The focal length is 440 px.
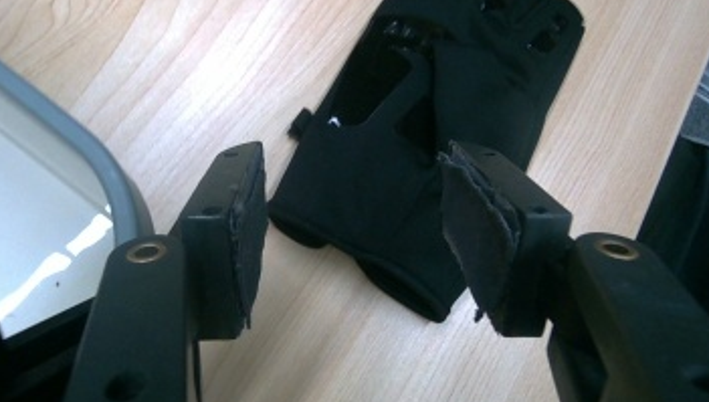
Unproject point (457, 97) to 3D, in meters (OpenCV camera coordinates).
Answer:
(0.045, -0.045, 0.194)

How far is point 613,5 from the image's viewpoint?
0.827 feet

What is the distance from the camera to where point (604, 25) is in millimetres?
246

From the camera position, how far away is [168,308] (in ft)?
0.199

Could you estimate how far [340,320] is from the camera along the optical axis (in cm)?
17.4

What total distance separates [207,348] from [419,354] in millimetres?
81

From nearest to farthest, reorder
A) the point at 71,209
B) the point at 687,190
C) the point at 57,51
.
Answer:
the point at 71,209
the point at 57,51
the point at 687,190

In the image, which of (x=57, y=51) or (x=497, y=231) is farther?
(x=57, y=51)

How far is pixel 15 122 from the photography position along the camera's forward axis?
0.570 feet

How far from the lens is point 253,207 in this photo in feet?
0.306

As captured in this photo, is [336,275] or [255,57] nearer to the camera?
[336,275]

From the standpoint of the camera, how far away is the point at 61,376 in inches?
2.52

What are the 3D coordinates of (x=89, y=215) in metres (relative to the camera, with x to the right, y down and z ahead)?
(-0.104, 0.006, 0.166)

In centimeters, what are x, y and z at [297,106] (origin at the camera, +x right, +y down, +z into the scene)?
(-2.6, -4.4, 19.9)

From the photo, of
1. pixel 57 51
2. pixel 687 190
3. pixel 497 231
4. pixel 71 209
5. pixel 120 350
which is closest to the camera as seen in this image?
pixel 120 350

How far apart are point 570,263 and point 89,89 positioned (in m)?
0.196

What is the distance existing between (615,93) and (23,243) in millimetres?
280

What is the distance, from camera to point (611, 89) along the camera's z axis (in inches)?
9.17

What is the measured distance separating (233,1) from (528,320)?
0.198m

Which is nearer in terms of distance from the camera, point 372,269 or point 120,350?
point 120,350

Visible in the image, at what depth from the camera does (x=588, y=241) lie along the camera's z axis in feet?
0.250

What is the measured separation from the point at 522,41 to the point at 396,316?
0.145 m
